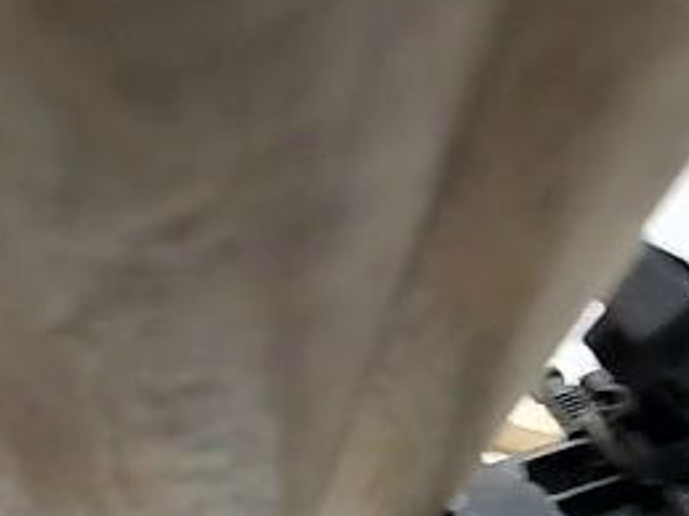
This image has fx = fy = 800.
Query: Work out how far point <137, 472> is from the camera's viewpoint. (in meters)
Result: 0.053 meters
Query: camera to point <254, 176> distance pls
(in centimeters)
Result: 4.1 centimeters
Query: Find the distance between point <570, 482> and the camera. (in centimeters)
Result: 23.6 centimeters
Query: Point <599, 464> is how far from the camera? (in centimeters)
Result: 23.0 centimeters
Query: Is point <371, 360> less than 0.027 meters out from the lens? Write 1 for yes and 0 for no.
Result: 0
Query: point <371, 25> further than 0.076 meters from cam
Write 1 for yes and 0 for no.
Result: 0
